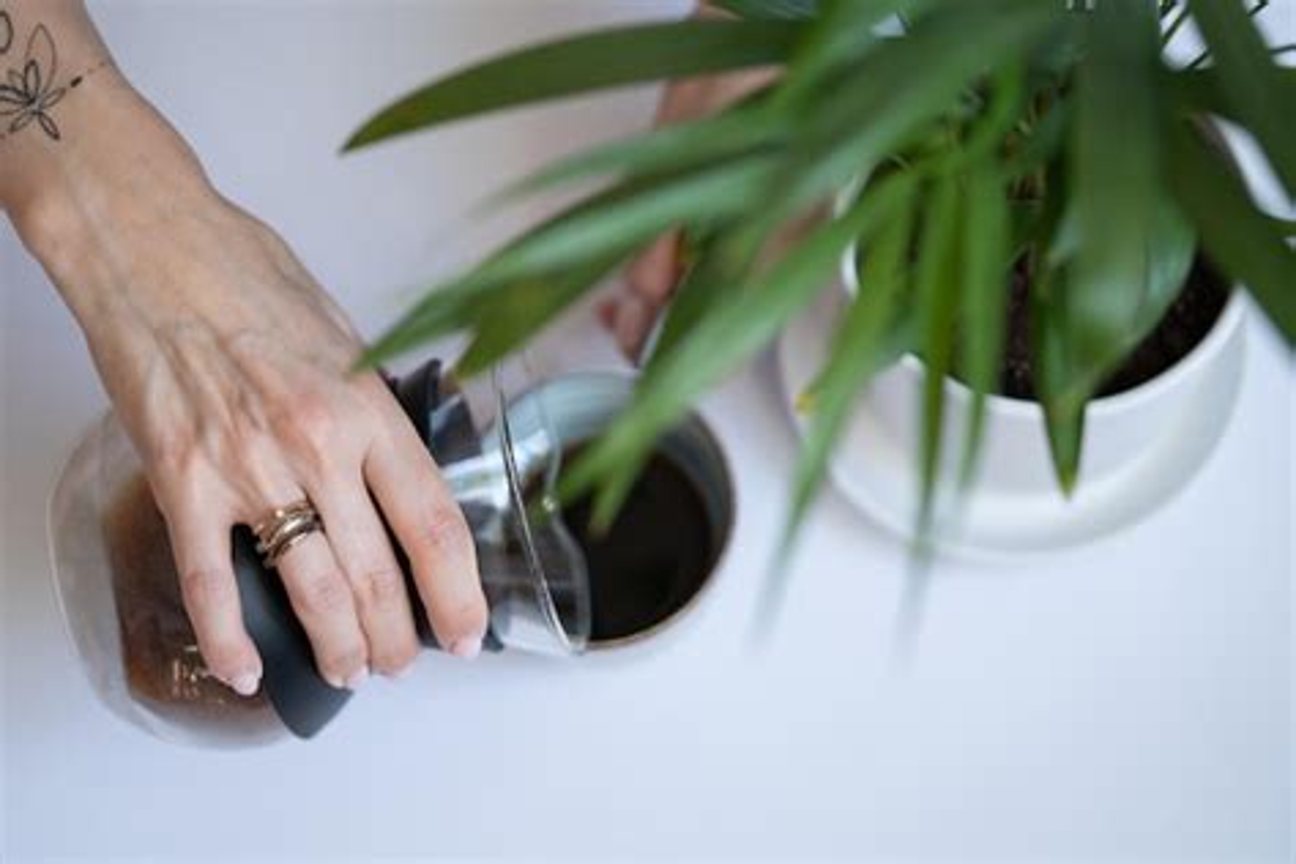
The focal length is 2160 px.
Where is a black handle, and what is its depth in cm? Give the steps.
Position in the image: (272, 594)
Endpoints: (269, 698), (444, 381)
Size in the image = sqrt((444 - 269)^2 + (698 - 381)^2) = 362 px
Physical size ≈ 11.5 cm
Depth = focal length * physical size / size in the image = 2160 * 11.5 / 362 = 68.6 cm
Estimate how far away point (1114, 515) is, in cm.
75.5
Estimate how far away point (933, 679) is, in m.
0.779
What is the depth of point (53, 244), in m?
0.715
